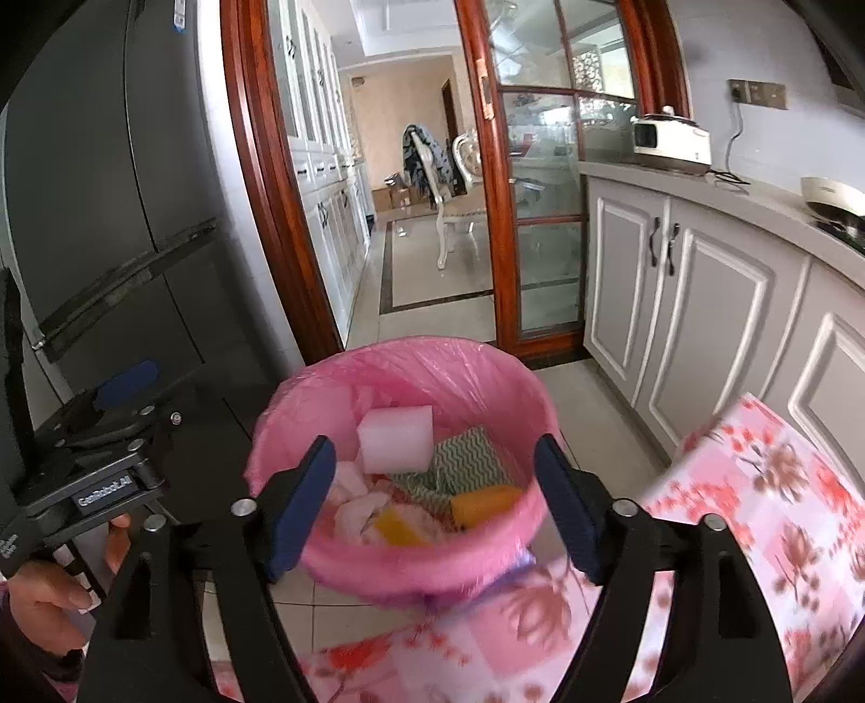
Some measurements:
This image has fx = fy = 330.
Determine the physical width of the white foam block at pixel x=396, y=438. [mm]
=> Roughly 72 mm.
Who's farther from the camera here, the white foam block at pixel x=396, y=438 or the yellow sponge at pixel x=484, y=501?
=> The white foam block.
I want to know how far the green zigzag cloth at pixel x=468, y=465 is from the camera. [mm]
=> Roughly 319 mm.
